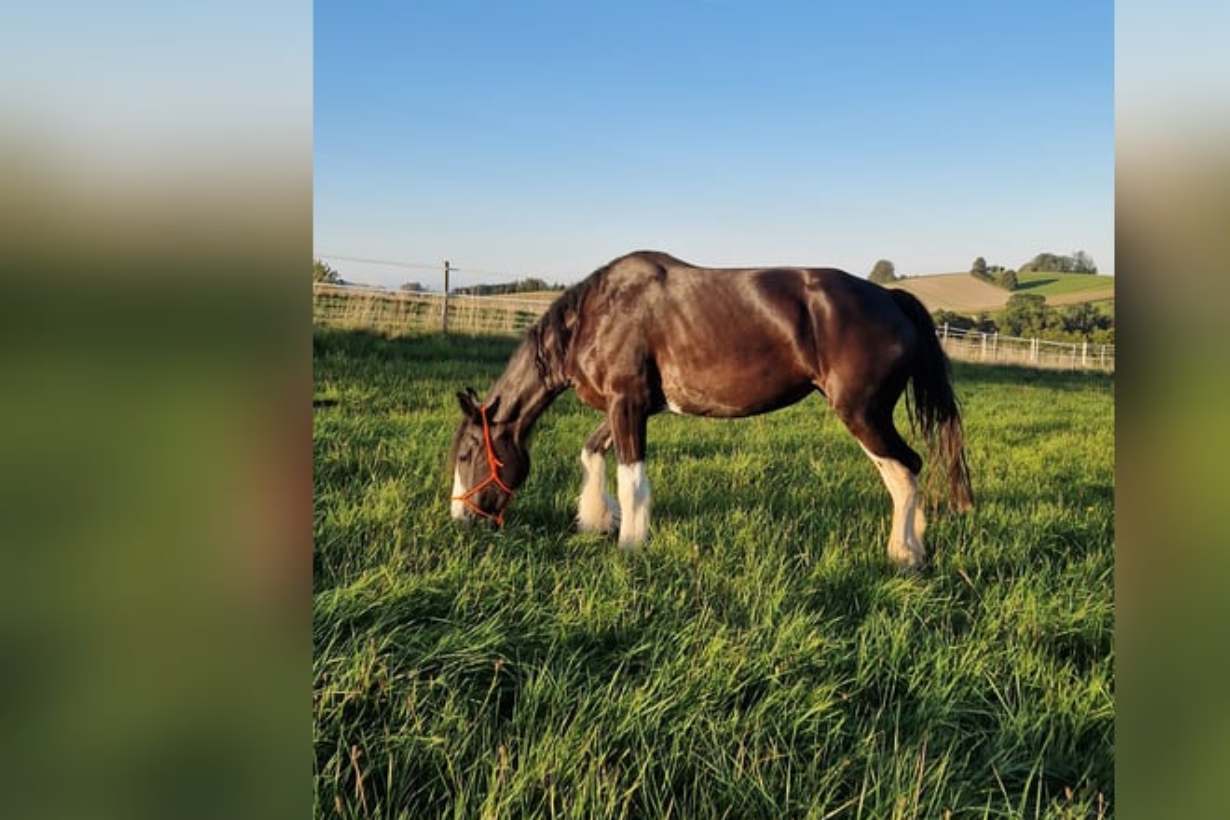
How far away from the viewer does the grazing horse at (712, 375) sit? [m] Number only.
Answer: 4.52
